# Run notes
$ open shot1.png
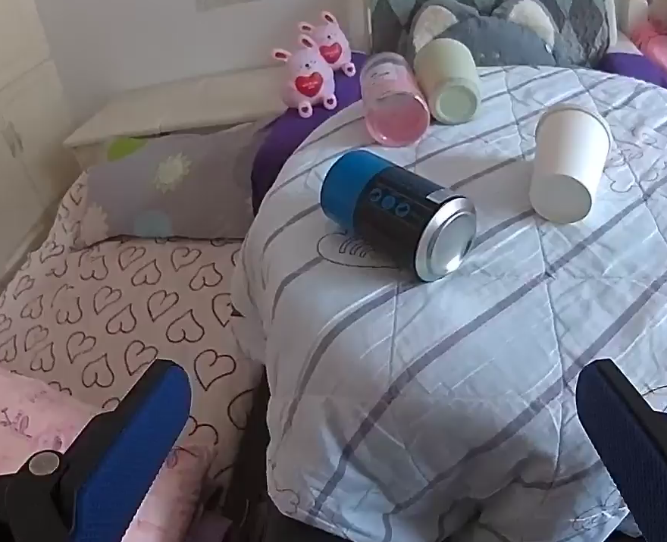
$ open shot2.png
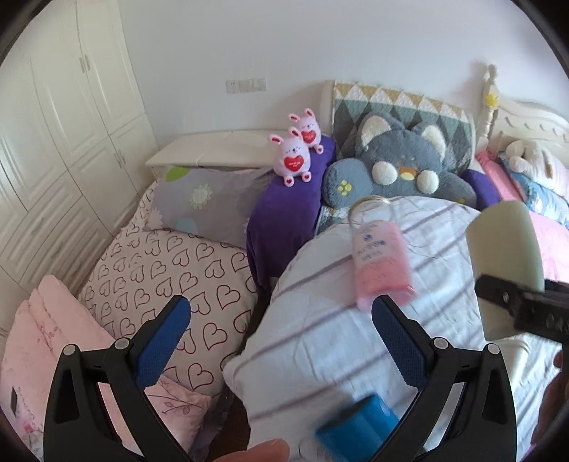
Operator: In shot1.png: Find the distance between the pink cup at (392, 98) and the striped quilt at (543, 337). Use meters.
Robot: The distance separating the pink cup at (392, 98) and the striped quilt at (543, 337) is roughly 0.290 m.
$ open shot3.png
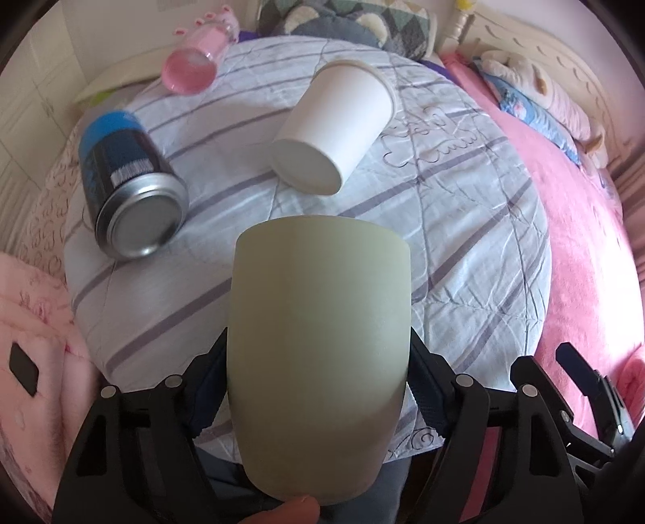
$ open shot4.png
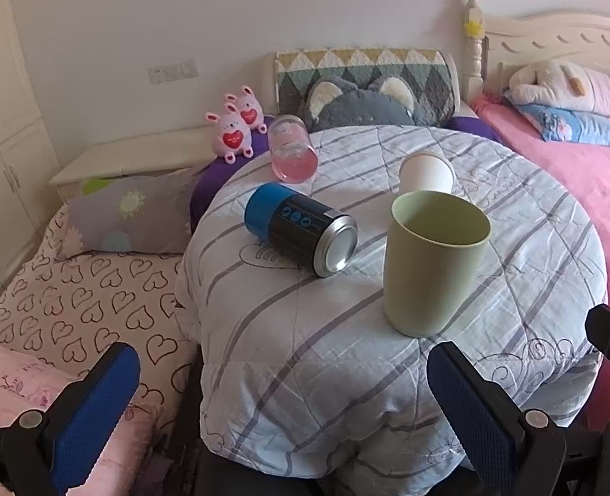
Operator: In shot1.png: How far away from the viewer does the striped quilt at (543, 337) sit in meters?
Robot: The striped quilt at (543, 337) has a depth from the camera of 0.277 m.
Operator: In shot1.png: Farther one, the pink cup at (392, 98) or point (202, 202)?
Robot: When the pink cup at (392, 98) and point (202, 202) are compared by camera distance, the farther is point (202, 202).
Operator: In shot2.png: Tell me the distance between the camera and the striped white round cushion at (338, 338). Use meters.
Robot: The distance from the camera to the striped white round cushion at (338, 338) is 0.209 m.
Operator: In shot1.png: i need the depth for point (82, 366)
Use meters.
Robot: The range from the camera to point (82, 366) is 0.927 m.
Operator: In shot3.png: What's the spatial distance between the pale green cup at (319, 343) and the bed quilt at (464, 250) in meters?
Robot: Going straight from the pale green cup at (319, 343) to the bed quilt at (464, 250) covers 0.147 m.
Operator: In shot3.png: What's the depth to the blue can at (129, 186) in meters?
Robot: Looking through the camera, the blue can at (129, 186) is about 0.094 m away.
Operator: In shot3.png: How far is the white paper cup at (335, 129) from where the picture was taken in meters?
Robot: From the lens, the white paper cup at (335, 129) is about 0.130 m away.
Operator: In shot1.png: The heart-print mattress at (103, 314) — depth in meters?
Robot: The estimated depth of the heart-print mattress at (103, 314) from the camera is 1.035 m.
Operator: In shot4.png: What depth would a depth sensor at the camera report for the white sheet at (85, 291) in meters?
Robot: Seen from the camera, the white sheet at (85, 291) lies at a depth of 0.984 m.
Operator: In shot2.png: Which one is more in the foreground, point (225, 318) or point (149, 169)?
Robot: The nearer to the camera, of point (225, 318) and point (149, 169), is point (225, 318).
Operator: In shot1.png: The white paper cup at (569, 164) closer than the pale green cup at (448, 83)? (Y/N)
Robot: Y
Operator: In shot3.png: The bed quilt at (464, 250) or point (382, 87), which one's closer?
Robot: Point (382, 87) and the bed quilt at (464, 250) differ in depth, and the closer of them is point (382, 87).
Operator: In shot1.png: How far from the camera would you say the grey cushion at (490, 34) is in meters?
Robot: The picture puts the grey cushion at (490, 34) at a depth of 0.969 m.
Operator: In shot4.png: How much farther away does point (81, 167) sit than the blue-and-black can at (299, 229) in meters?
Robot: How much farther point (81, 167) is than the blue-and-black can at (299, 229) from the camera: 1.092 m.
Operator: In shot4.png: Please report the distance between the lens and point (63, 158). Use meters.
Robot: Measured from the camera, point (63, 158) is 1.719 m away.
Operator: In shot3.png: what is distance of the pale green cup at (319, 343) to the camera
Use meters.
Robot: Seen from the camera, the pale green cup at (319, 343) lies at a depth of 0.071 m.
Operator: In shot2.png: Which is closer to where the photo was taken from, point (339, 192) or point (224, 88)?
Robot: Of the two, point (339, 192) and point (224, 88), the one nearest the camera is point (339, 192).
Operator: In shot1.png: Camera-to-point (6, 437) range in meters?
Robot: The estimated depth of point (6, 437) from the camera is 0.547 m.
